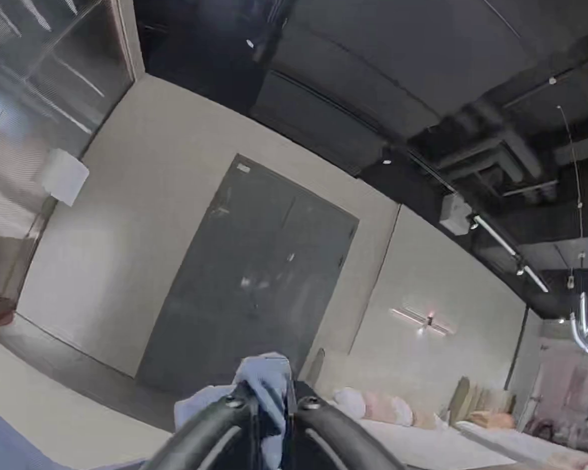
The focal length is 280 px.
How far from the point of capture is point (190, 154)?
253.6 centimetres

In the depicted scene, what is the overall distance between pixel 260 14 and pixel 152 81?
134.3 centimetres

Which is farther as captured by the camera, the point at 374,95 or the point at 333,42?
the point at 374,95

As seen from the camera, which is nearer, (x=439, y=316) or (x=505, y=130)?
(x=505, y=130)

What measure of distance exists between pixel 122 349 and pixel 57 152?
1694 millimetres

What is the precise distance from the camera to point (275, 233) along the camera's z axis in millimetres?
2689

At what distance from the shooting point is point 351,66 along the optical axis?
178.3 centimetres

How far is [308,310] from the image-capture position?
2676 millimetres

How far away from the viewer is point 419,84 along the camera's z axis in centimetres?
167.4

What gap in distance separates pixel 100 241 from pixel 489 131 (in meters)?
3.987

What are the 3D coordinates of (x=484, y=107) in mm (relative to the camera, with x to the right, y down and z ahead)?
(1887, -1311, 2257)

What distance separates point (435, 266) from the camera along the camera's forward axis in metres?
3.307

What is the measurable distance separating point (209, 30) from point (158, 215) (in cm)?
238.6

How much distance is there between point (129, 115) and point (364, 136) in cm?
228.6

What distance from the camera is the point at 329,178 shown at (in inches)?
117.68

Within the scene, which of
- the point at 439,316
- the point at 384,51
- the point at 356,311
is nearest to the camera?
the point at 384,51

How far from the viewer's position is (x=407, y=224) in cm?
324.2

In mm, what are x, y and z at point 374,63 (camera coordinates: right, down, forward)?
(552, -1174, 1677)

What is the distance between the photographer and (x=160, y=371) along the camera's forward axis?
2.125 meters

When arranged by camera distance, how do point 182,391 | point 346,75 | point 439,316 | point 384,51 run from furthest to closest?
point 439,316 > point 182,391 > point 346,75 > point 384,51

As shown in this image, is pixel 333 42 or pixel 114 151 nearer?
pixel 333 42

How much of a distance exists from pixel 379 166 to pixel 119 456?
136.02 inches

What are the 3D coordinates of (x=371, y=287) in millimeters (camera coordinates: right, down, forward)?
(833, 558, 2941)
